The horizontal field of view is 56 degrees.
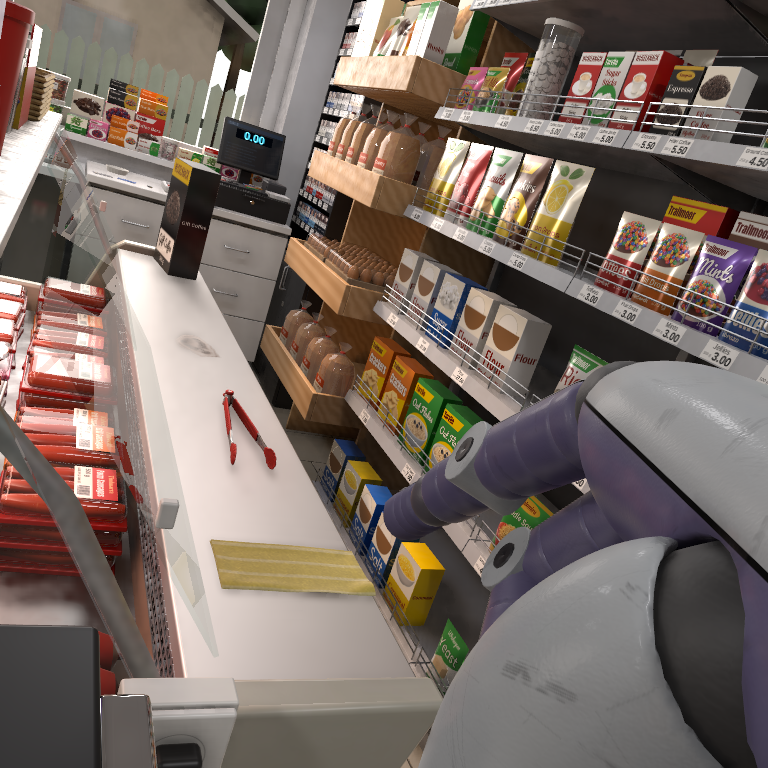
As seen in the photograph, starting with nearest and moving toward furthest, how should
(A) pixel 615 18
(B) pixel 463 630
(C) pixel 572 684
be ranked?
(C) pixel 572 684 → (A) pixel 615 18 → (B) pixel 463 630

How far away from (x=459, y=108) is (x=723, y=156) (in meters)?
1.146

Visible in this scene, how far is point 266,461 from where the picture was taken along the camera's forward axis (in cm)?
119.6

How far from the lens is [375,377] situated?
2.488 metres

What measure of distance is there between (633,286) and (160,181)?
3.074m

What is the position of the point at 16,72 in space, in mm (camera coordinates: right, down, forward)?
(-440, -373, 866)

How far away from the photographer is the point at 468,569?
243.8 cm

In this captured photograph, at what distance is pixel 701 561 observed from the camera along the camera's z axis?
7.8 centimetres

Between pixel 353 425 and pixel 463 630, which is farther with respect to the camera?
pixel 353 425

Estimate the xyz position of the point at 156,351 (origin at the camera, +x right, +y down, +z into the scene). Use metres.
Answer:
(-0.483, -0.069, 1.535)

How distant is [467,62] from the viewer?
236.5 cm

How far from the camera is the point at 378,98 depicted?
2.932 metres

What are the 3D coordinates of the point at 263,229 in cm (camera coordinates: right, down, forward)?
(-62.2, -79.8, 373.5)

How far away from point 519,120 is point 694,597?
6.485 ft

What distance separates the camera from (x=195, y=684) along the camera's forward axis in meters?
0.575

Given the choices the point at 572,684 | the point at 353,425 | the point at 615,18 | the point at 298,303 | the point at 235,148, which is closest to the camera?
the point at 572,684

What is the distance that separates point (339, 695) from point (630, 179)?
1.837 meters

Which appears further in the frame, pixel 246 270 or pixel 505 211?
pixel 246 270

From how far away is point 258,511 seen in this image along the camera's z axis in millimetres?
1042

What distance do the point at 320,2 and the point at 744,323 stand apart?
3.471 m

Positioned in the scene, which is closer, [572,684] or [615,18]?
[572,684]

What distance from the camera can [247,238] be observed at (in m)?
3.704

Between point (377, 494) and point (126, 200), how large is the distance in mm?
2050
